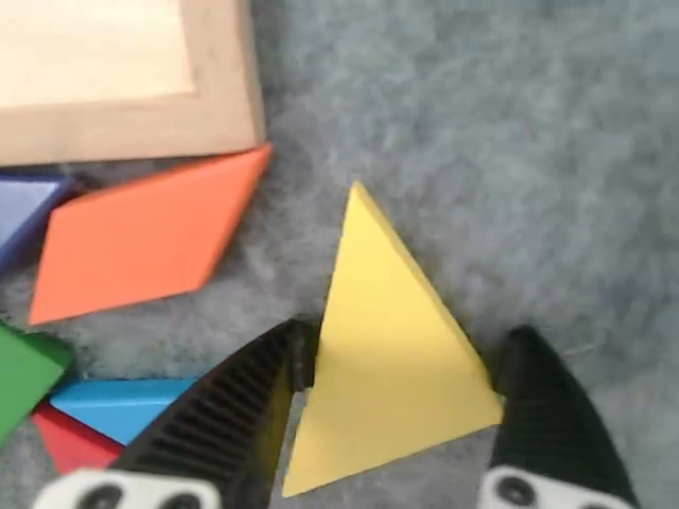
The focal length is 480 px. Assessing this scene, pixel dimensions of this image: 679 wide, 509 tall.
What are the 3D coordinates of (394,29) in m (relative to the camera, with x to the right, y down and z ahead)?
(0.008, -0.039, 0.083)

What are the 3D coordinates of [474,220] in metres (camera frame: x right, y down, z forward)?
(0.025, -0.007, 0.098)

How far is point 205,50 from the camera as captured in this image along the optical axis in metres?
0.079

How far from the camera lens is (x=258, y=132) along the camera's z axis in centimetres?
8.7

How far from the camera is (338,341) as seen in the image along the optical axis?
0.108m

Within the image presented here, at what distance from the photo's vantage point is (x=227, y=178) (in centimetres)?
8.8

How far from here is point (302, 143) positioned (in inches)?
3.68

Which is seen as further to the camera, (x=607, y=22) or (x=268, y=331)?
(x=268, y=331)

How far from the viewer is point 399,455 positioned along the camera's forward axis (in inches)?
4.72

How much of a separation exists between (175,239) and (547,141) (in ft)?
0.243

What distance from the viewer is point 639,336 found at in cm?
10.7

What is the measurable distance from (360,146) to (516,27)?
0.033 m

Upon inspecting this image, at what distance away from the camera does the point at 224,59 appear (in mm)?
79

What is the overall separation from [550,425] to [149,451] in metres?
0.069

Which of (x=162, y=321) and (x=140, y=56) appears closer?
(x=140, y=56)

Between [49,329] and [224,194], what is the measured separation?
7.0cm

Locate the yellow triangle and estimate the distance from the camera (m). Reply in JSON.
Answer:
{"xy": [371, 308], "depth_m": 0.103}

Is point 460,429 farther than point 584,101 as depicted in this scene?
Yes
